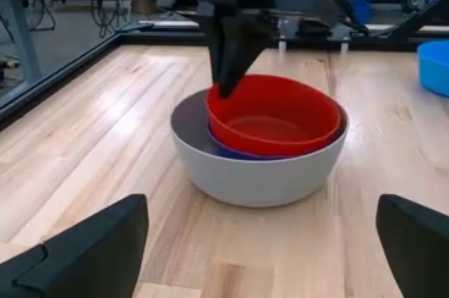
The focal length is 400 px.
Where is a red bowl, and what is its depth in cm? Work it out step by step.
Position in the image: (277, 117)
Endpoints: (209, 112), (345, 121)
Apparent span = sqrt((345 - 209)**2 + (121 - 112)**2) = 136 px
Physical span ~ 12.5 cm
Depth = focal length * physical span / apparent span = 400 * 12.5 / 136 = 36.8 cm
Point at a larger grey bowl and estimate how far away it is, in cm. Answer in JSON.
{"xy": [256, 182], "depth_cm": 31.1}
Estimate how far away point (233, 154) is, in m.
0.323
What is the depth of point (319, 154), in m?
0.305
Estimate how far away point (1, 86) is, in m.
2.532
